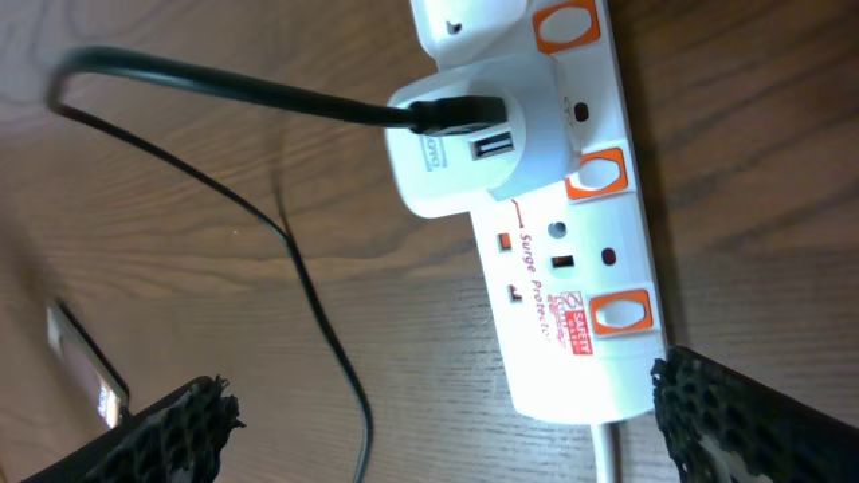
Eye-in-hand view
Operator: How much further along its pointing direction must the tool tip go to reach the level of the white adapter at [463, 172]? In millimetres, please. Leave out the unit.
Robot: 71
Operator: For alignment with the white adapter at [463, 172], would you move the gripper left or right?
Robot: right
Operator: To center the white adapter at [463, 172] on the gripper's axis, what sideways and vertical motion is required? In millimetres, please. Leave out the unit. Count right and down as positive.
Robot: (13, -31)
